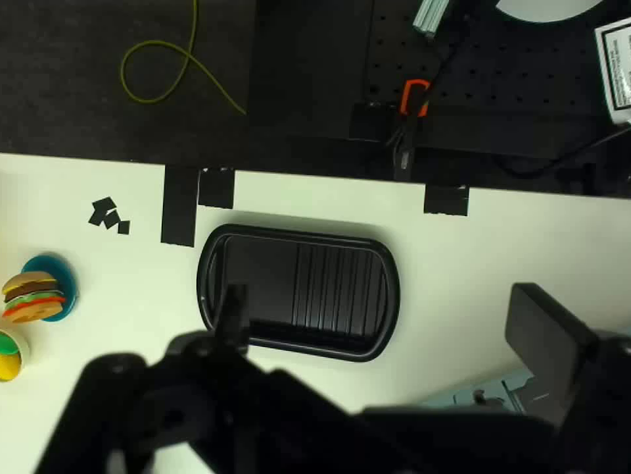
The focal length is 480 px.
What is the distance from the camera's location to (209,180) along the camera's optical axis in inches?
25.45

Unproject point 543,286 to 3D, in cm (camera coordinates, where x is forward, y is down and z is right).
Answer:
(58.0, 5.7, 26.3)

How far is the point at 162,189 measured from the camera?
0.659m

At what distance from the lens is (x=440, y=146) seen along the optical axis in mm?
596

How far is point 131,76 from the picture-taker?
62.45 inches

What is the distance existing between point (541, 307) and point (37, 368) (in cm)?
79.6

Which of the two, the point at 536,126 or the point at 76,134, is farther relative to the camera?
the point at 76,134

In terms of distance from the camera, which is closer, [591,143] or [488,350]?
[591,143]

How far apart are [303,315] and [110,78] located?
1.348 m

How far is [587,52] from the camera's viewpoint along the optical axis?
55.4cm

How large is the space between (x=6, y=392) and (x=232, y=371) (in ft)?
2.740

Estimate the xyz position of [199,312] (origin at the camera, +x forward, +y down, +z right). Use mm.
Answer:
(663, 105, -162)

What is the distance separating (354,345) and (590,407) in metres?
0.530

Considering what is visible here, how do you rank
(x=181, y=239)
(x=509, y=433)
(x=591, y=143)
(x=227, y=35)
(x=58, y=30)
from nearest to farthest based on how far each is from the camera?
(x=509, y=433) → (x=591, y=143) → (x=181, y=239) → (x=227, y=35) → (x=58, y=30)

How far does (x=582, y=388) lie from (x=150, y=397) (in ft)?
0.294

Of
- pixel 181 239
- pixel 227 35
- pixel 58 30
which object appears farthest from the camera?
pixel 58 30

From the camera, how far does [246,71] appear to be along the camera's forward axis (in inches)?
59.55

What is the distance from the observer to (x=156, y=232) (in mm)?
668

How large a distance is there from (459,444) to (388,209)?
1.718 feet

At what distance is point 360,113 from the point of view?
0.608m

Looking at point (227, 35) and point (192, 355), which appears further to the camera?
point (227, 35)

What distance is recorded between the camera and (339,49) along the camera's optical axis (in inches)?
23.68

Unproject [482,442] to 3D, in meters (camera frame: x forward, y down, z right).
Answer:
(0.090, 0.037, 0.030)
